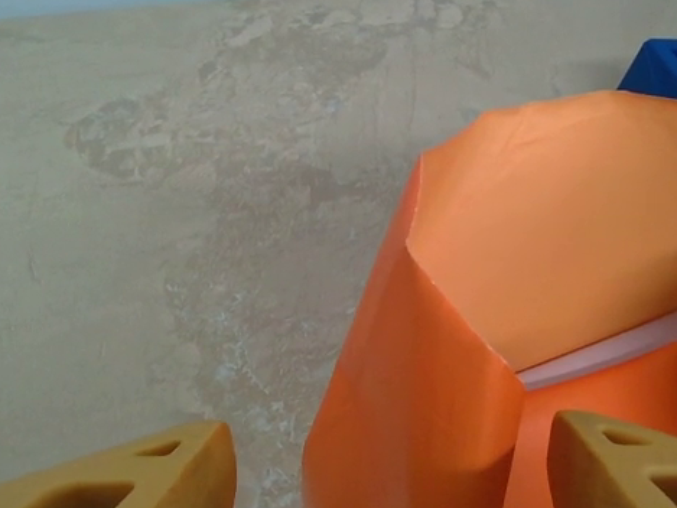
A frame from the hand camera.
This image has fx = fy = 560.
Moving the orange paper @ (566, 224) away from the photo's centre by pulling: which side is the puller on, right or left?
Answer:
right
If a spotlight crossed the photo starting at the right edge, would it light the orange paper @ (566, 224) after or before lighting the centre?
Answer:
before
